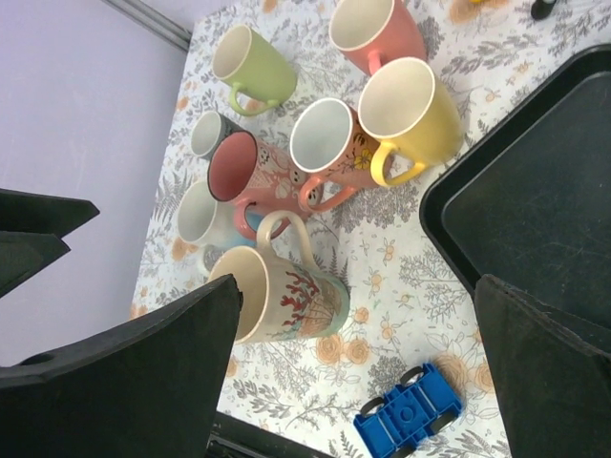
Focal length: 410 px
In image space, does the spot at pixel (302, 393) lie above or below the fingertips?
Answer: below
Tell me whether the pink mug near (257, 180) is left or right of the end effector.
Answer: left
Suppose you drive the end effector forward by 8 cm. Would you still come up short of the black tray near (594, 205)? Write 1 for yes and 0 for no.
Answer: 1
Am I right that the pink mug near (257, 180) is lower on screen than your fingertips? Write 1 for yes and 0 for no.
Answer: 0
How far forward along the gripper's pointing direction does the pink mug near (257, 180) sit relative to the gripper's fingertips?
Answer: 25.2 cm
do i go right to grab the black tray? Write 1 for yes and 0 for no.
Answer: 1
